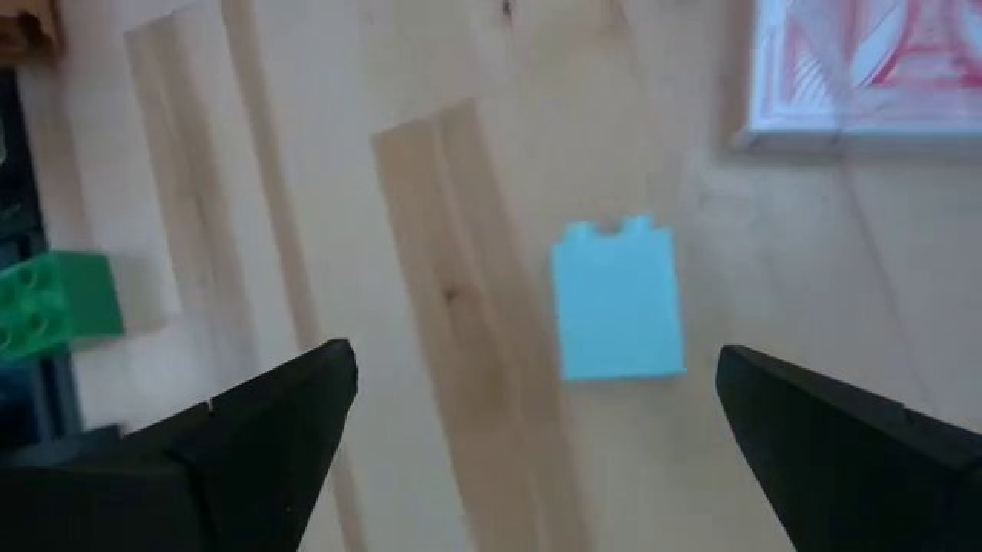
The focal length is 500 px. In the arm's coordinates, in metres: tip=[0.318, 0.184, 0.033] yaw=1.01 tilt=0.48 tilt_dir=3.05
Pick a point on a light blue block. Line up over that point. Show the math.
Light blue block: at (617, 301)
Where the gripper would land: (554, 353)
Error right in the picture ≈ 0.017 m
Error up in the picture ≈ 0.014 m
Picture right, in the arm's axes = (cos(yaw), sin(yaw)) = (cos(1.01), sin(1.01)) = (0.532, 0.847)
Picture up, in the arm's axes = (-sin(yaw), cos(yaw)) = (-0.847, 0.532)
Move = error right · picture right + error up · picture up = 0.017 · (0.532, 0.847) + 0.014 · (-0.847, 0.532) = (-0.003, 0.022) m
Target = tip + move = (0.318, 0.184) + (-0.003, 0.022) = (0.315, 0.206) m
Distance to move = √((-0.003)² + 0.022²) = 0.022 m
Lined up before moving (within 0.02 m)? 0.022 ≥ 0.02, so no
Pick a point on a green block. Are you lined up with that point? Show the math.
Green block: at (56, 304)
Where the gripper would land: (554, 353)
Error right in the picture ≈ -0.173 m
Error up in the picture ≈ 0.013 m
Picture right, in the arm's axes = (cos(yaw), sin(yaw)) = (cos(1.01), sin(1.01)) = (0.532, 0.847)
Picture up, in the arm's axes = (-sin(yaw), cos(yaw)) = (-0.847, 0.532)
Move = error right · picture right + error up · picture up = -0.173 · (0.532, 0.847) + 0.013 · (-0.847, 0.532) = (-0.103, -0.140) m
Target = tip + move = (0.318, 0.184) + (-0.103, -0.140) = (0.215, 0.044) m
Distance to move = √((-0.103)² + (-0.140)²) = 0.174 m
Lined up (within 0.02 m)? 0.174 ≥ 0.02, so no
